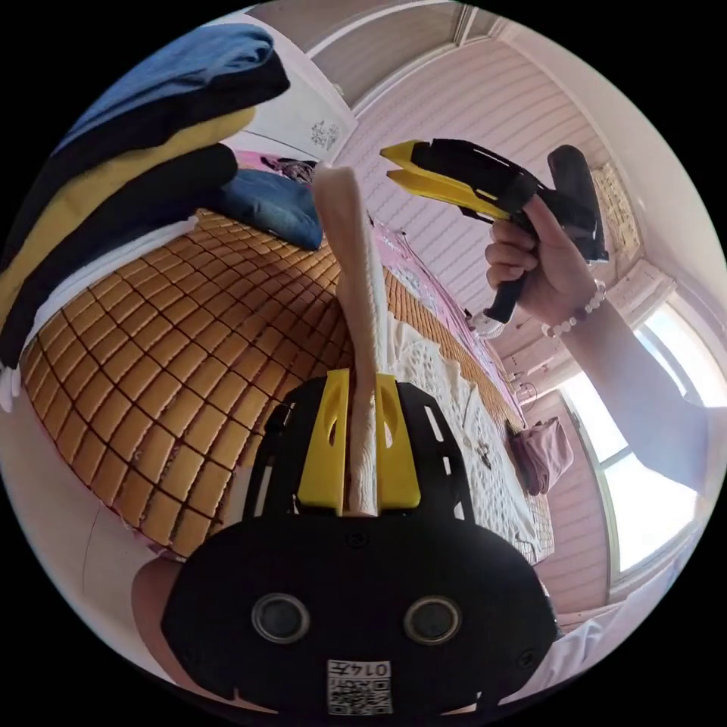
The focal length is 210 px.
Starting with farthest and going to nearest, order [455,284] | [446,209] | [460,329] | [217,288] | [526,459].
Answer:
[455,284]
[446,209]
[460,329]
[526,459]
[217,288]

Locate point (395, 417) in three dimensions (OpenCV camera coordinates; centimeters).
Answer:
(1.3, 2.0, 9.2)

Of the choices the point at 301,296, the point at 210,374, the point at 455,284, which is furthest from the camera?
the point at 455,284

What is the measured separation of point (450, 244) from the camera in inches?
58.57

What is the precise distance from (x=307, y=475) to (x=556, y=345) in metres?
2.473

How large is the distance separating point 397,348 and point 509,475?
19.61 inches

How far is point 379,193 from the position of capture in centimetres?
132.6

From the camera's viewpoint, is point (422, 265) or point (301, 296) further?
point (422, 265)

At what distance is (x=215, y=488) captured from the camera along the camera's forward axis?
117 millimetres

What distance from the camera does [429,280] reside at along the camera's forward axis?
1.215 m

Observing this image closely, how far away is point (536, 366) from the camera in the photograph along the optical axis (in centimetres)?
170.5

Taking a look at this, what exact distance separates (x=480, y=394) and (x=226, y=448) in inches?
29.45

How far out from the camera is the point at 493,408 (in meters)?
0.736

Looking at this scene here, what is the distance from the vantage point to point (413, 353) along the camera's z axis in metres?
0.441

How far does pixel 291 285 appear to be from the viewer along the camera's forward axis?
293mm

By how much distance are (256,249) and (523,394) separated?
2.097 m

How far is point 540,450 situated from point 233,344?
0.906 metres

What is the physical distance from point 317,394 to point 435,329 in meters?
0.660

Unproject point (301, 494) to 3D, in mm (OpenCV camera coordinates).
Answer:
(-21, 39, 60)

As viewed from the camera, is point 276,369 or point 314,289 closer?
point 276,369

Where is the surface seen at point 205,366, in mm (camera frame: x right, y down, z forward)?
(-141, -5, 157)

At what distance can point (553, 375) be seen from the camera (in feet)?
4.753
